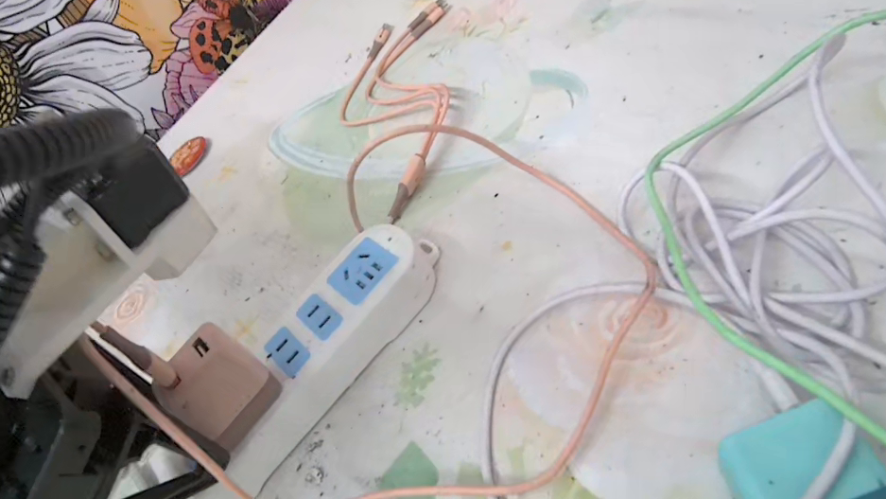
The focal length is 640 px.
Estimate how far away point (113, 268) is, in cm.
22.9
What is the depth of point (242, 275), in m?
0.45
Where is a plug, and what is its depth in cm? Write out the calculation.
Pixel: (219, 396)
Edge pixels: (176, 353), (257, 421)
Size in pixels = sqrt((257 - 176)**2 + (421 - 353)**2) = 106 px
Actual size ~ 5.0 cm
Distance = focal length * actual size / size in pixels = 640 * 5.0 / 106 = 30.2 cm
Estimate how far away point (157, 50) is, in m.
0.68
